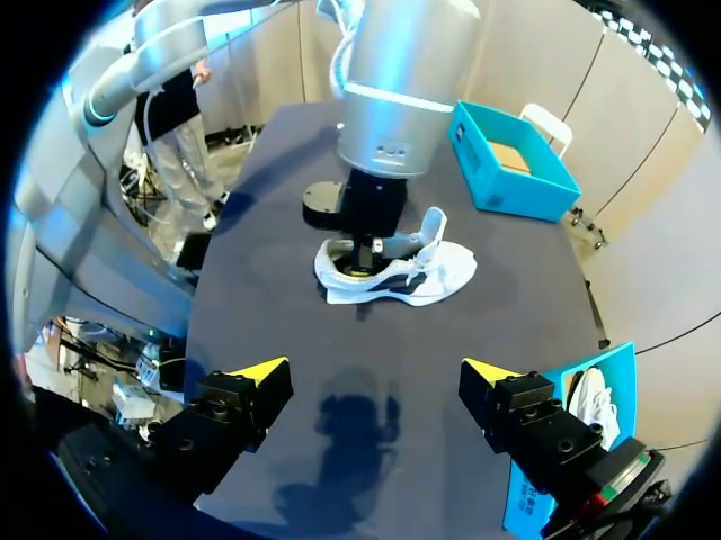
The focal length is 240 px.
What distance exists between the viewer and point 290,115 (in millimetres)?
704

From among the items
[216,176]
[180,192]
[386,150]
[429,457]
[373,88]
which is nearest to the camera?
[373,88]

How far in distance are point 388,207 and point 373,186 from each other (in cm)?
3.0

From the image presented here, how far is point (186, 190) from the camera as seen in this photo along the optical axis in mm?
1060

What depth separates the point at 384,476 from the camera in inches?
11.62

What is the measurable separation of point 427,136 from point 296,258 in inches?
13.97

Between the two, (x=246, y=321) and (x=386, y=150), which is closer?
(x=386, y=150)

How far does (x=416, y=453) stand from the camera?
0.316m

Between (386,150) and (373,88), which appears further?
(386,150)

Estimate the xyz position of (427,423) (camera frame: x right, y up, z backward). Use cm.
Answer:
(8.7, -24.9, -34.1)

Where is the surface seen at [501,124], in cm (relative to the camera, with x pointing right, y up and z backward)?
(44.1, 53.7, -62.1)

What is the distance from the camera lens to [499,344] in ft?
1.328

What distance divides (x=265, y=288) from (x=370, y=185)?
0.309 meters

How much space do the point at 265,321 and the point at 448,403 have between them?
0.359m

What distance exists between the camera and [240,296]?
0.411 meters

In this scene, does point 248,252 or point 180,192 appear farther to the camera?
point 180,192

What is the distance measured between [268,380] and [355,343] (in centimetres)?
31.5

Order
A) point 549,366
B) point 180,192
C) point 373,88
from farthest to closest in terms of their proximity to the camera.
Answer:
1. point 180,192
2. point 549,366
3. point 373,88

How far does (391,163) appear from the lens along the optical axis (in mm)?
189

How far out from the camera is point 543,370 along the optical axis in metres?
0.382

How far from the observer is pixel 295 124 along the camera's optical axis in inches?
26.49

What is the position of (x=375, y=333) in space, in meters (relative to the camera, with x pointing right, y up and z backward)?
(-0.001, -0.098, -0.403)

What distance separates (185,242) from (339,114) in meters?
0.920
